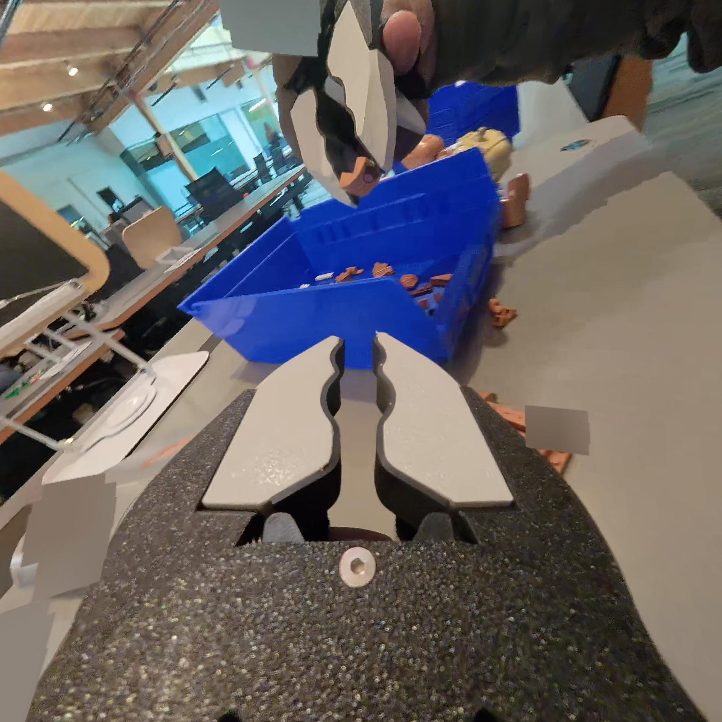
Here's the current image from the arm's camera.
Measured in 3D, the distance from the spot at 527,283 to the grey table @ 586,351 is 9.8 centimetres.
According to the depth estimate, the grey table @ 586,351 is 20.6 centimetres from the camera.
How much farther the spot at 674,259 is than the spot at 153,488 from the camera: 16.2 centimetres.
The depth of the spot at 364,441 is 23.1 centimetres.
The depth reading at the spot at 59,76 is 454.5 centimetres.
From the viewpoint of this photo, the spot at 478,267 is 25.7 centimetres away.
